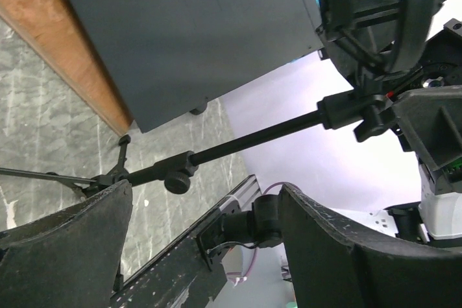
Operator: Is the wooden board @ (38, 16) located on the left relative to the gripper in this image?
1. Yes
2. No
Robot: 1
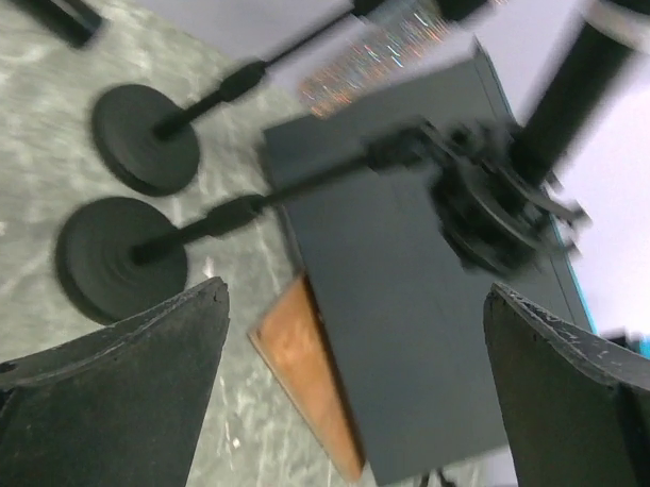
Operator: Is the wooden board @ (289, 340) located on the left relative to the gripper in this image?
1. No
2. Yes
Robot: 2
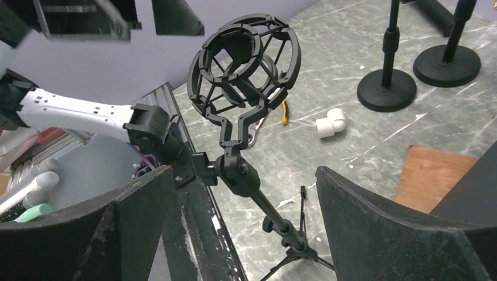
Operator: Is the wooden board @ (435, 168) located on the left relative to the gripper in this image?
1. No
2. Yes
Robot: 1
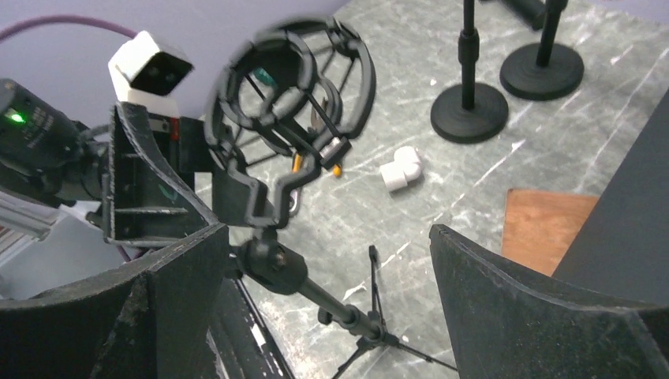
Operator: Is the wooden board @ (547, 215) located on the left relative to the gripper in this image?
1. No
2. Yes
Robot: 1
